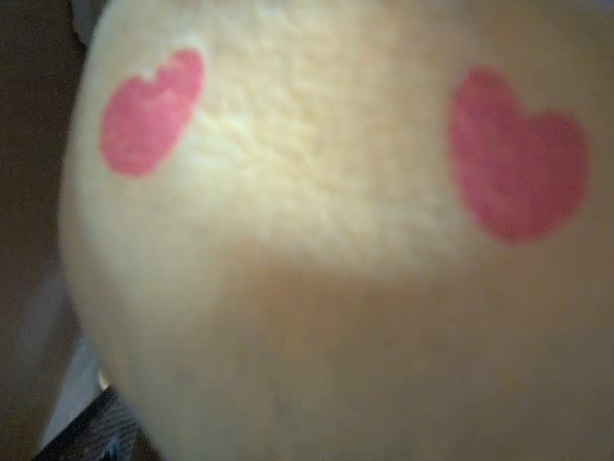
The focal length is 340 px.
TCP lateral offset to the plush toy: right 2.4 cm
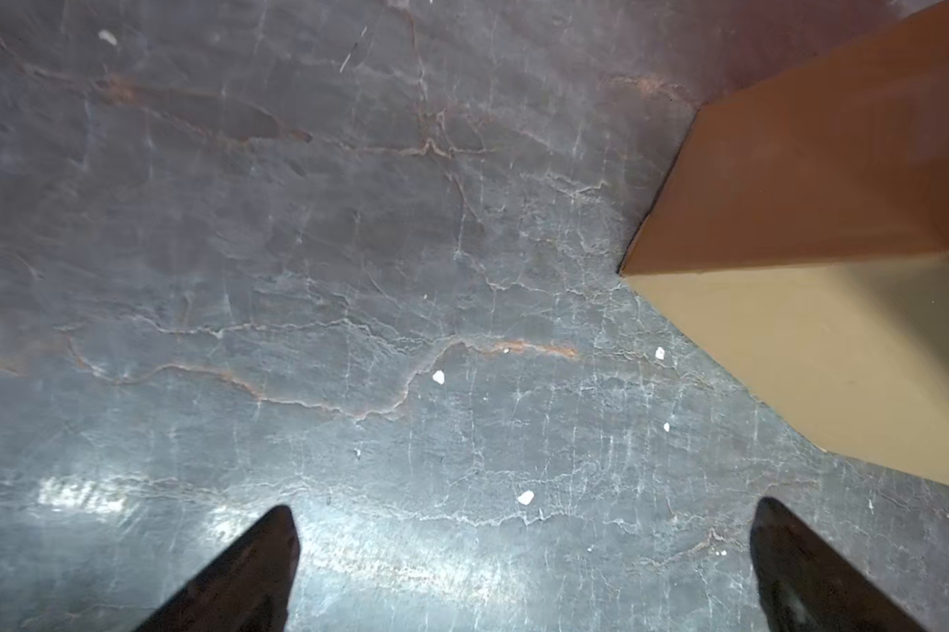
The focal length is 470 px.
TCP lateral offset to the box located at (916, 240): right 12.3 cm
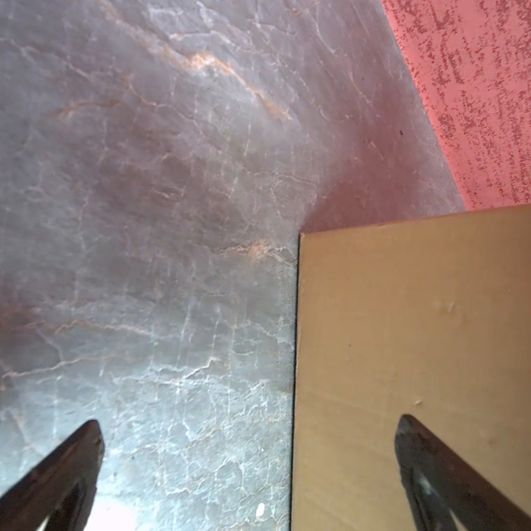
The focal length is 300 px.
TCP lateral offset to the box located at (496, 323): right 11.5 cm
